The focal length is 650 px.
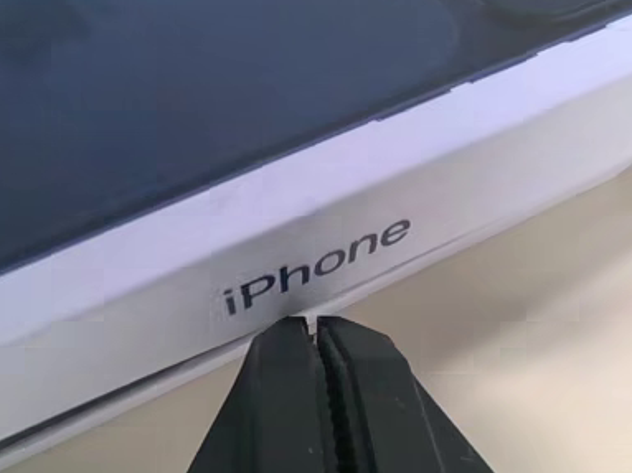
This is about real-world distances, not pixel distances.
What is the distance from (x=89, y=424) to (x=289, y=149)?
53mm

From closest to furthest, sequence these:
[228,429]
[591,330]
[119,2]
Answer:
[228,429] → [119,2] → [591,330]

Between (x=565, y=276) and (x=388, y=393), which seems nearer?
(x=388, y=393)

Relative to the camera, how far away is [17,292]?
0.07 m

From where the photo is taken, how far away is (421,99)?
9.0 centimetres

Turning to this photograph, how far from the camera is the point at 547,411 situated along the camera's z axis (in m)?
0.13

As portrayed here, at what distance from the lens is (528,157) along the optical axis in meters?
0.10

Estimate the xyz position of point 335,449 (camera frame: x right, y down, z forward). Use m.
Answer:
(0.002, 0.023, 0.070)

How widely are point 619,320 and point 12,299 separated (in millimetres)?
118

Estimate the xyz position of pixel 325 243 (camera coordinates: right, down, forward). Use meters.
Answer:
(0.001, 0.001, 0.086)

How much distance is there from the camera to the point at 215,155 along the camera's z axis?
84mm

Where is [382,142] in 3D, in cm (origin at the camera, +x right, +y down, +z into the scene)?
(0.8, -1.2, 8.6)

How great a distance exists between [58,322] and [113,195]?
0.69 inches

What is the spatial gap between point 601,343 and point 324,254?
0.08m

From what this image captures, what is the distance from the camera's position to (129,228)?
0.08 metres

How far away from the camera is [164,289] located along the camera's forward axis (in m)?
0.08

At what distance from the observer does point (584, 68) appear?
0.313 ft

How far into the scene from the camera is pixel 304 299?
92mm

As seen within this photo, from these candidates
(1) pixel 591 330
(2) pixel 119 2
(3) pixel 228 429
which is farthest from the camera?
(1) pixel 591 330

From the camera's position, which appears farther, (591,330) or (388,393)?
(591,330)

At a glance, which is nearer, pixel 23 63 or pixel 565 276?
pixel 23 63
